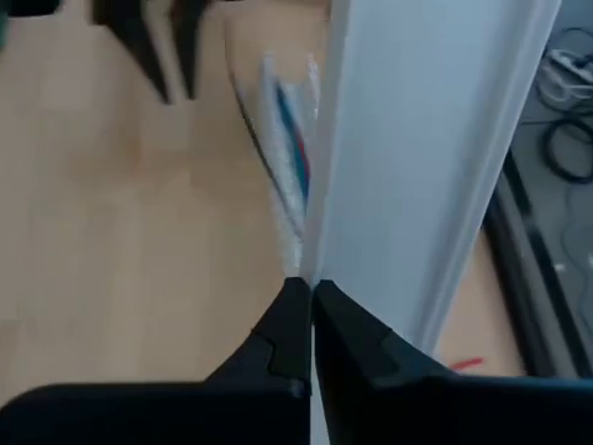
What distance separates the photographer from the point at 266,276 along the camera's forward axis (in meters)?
0.34

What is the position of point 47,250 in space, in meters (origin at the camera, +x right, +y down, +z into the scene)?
(-0.191, 0.021, 0.292)

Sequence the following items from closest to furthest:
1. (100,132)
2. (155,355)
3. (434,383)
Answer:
(434,383), (155,355), (100,132)

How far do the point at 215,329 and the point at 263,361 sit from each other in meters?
0.27

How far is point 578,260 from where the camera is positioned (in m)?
1.55

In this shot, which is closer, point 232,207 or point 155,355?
point 155,355

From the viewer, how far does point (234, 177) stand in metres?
0.36

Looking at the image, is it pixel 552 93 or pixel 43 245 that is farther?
pixel 552 93

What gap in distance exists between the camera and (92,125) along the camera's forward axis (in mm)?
339

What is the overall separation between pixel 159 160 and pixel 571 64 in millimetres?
2229

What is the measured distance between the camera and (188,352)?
0.982 ft

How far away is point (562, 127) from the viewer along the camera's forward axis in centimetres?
180.0

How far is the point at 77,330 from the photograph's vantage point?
280 mm

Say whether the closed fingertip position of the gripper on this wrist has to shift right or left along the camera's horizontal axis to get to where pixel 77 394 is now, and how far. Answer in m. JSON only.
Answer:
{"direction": "left", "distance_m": 0.021}

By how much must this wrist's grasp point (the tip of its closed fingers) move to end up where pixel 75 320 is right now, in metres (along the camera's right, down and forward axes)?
(-0.164, 0.053, 0.172)

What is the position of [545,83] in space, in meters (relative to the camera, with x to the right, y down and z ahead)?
(1.109, -0.622, 1.871)

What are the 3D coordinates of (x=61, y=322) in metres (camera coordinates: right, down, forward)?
(-0.172, 0.073, 0.278)

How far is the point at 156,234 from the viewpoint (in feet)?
1.06

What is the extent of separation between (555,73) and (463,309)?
1.99m

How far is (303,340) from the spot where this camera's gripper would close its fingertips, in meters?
0.04

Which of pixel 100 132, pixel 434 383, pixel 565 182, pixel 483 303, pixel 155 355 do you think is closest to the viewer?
pixel 434 383

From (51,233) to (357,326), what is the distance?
0.989ft

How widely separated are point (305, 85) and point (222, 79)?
3.39 inches

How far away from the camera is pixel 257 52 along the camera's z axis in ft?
1.40

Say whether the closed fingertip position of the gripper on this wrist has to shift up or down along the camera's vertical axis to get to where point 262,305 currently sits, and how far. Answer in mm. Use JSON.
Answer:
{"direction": "down", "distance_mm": 50}

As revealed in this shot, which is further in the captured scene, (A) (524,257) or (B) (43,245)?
(A) (524,257)
